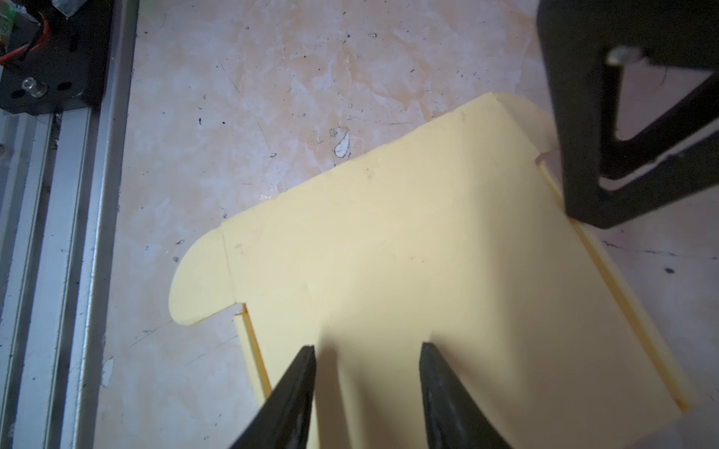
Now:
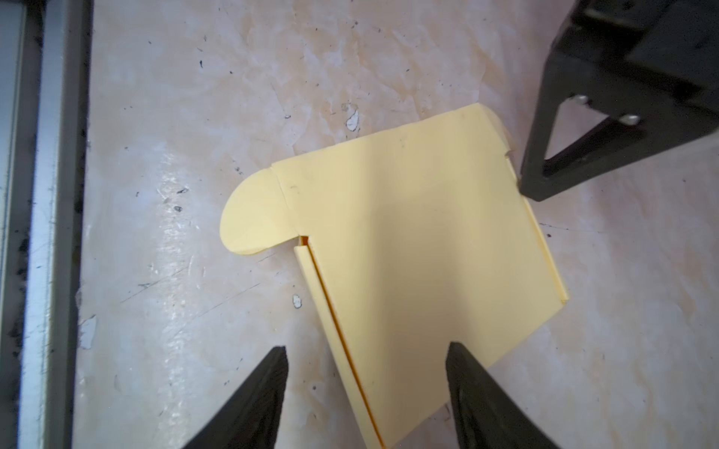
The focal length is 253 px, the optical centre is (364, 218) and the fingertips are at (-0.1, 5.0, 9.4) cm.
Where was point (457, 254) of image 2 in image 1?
[449, 322]
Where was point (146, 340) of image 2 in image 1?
[145, 384]
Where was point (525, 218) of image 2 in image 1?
[585, 257]
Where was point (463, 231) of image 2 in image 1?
[460, 286]
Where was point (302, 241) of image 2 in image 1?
[243, 308]
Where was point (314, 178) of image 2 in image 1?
[261, 233]
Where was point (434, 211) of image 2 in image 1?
[410, 260]
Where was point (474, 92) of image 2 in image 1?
[513, 74]
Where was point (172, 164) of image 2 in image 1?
[173, 218]
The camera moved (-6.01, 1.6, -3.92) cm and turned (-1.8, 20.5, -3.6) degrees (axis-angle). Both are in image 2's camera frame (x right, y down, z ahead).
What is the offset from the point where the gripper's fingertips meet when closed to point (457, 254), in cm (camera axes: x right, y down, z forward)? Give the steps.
Same point in image 1: (449, 322)
Lens distortion: small
With the camera's turn undone = (449, 322) rotated by (1.8, -20.5, 3.6) degrees = (349, 310)
Disparity in x = 349 − 457 = -108 px
Pixels from centre = 349 − 364 = -15 px
Depth = (focal length × move right − pixels from centre × move ahead) ÷ disparity = (253 × (-6.01) − (-15) × (-3.92)) ÷ (-108) = (-1520.53 − 58.8) ÷ (-108) = -1579.33 ÷ (-108) = 14.6 cm
Right of the camera = (x − centre x) × depth ÷ focal length = (457 − 364) × 14.6 ÷ 253 = 5.4 cm
Down from the camera = (y − centre y) × depth ÷ focal length = (254 − 218) × 14.6 ÷ 253 = 2.1 cm
Offset = (right, down, depth) − fingertips = (5.4, 2.1, 14.6) − (-0.1, 5.0, 9.4) = (5.5, -2.9, 5.2) cm
Between the fingers? no
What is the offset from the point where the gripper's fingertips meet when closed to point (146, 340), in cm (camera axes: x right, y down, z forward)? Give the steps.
Same point in image 1: (145, 384)
Lens distortion: small
With the camera's turn undone = (145, 384) rotated by (1.8, -20.5, 3.6) degrees = (-107, 439)
Disparity in x = -107 − 146 = -253 px
Pixels from centre = -107 − 364 = -471 px
Depth = (focal length × move right − pixels from centre × move ahead) ÷ disparity = (253 × (-6.01) − (-471) × (-3.92)) ÷ (-253) = (-1520.53 − 1846.32) ÷ (-253) = -3366.85 ÷ (-253) = 13.3 cm
Right of the camera ≈ -11.5 cm
Down from the camera ≈ 6.0 cm
Offset = (right, down, depth) − fingertips = (-11.5, 6.0, 13.3) − (-0.1, 5.0, 9.4) = (-11.4, 1.0, 3.9) cm
Between the fingers? no
